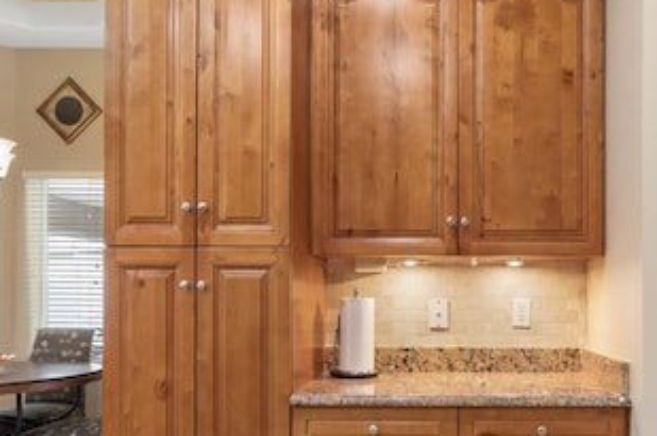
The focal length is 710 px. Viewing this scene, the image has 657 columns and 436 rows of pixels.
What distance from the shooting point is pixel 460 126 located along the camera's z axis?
270 cm

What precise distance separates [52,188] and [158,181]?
11.9ft

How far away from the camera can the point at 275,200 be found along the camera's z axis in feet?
8.25

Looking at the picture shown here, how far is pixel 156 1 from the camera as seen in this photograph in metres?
2.66

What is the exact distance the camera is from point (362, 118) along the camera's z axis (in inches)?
109

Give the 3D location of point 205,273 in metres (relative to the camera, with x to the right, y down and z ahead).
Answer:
(-0.41, 0.20, 2.52)

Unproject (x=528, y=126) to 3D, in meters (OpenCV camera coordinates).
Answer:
(0.76, -0.34, 2.66)

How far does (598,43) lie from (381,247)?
112cm

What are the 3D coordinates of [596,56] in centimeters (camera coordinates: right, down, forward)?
(101, -61, 264)

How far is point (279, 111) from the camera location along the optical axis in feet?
8.37

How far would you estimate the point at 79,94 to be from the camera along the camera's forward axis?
5.87 m

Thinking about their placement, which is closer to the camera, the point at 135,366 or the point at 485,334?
the point at 135,366

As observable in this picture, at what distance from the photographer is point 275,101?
2560 mm

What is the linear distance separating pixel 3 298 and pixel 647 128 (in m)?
5.10

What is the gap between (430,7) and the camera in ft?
9.08

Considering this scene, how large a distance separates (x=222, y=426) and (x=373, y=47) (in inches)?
59.0

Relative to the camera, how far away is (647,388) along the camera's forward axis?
2080 millimetres

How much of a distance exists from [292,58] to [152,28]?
50cm

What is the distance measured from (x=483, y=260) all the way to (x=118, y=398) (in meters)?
1.45
